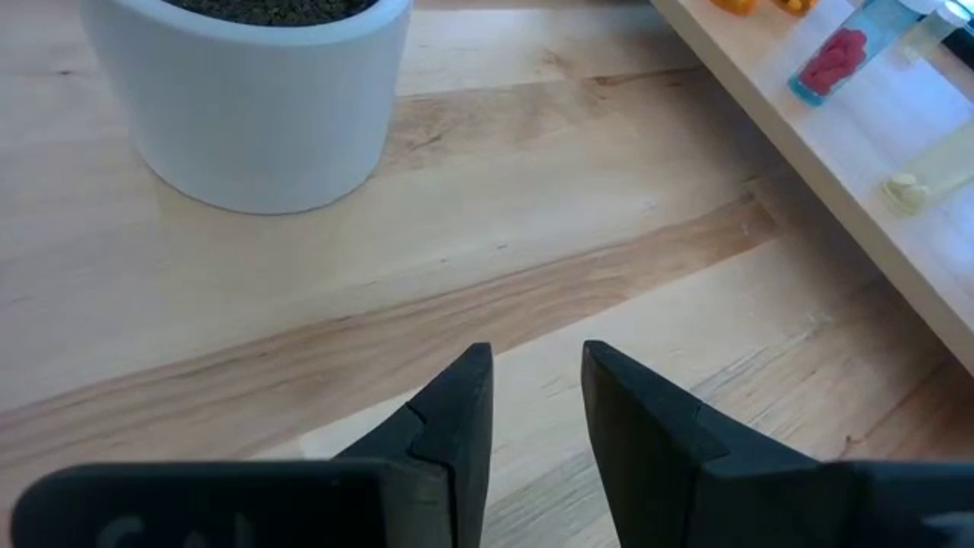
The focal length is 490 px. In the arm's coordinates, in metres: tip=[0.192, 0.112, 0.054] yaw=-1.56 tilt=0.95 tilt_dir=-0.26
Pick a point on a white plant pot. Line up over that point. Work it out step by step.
White plant pot: pixel (259, 101)
Spot straight below the gripper: (456, 434)
Offset right in the image ≈ -0.074 m
Offset up in the image ≈ 0.069 m
Image right, in the arm's axes = (cos(yaw), sin(yaw)) = (cos(-1.56), sin(-1.56)) = (0.011, -1.000)
Image up, in the arm's axes = (-sin(yaw), cos(yaw)) = (1.000, 0.011)
Move = offset right × image right + offset up × image up = -0.074 × (0.011, -1.000) + 0.069 × (1.000, 0.011) = (0.068, 0.075) m
Goal = tip + move = (0.192, 0.112) + (0.068, 0.075) = (0.260, 0.187) m
Length of the move = √(0.068² + 0.075²) = 0.101 m
Already lined up (within 0.02 m)? 0.101 ≥ 0.02, so no
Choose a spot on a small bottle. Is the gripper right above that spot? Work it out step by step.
Small bottle: pixel (884, 28)
Spot straight below the gripper: (456, 434)
Offset right in the image ≈ 0.172 m
Offset up in the image ≈ 0.179 m
Image right, in the arm's axes = (cos(yaw), sin(yaw)) = (cos(-1.56), sin(-1.56)) = (0.011, -1.000)
Image up, in the arm's axes = (-sin(yaw), cos(yaw)) = (1.000, 0.011)
Move = offset right × image right + offset up × image up = 0.172 × (0.011, -1.000) + 0.179 × (1.000, 0.011) = (0.181, -0.170) m
Goal = tip + move = (0.192, 0.112) + (0.181, -0.170) = (0.373, -0.058) m
Length of the move = √(0.181² + (-0.170)²) = 0.248 m
Lined up (within 0.02 m)? 0.248 ≥ 0.02, so no
